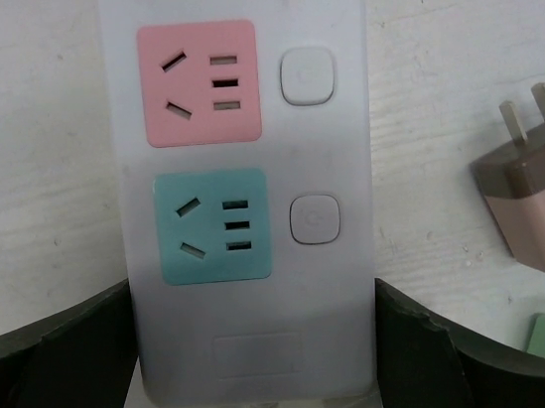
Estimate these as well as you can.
Q: How far is the power strip @ (243, 199) from me, looking through this camera in centimetres? Round it. Format: JSON
A: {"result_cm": 12}
Q: Is the gap between the fingertips and the brown plug @ (542, 212) smaller than 16 centimeters? Format: JSON
A: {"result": true}
Q: Is the pointing axis of your fingers within 2.7 centimeters of the power strip @ (243, 199)? Format: JSON
A: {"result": false}
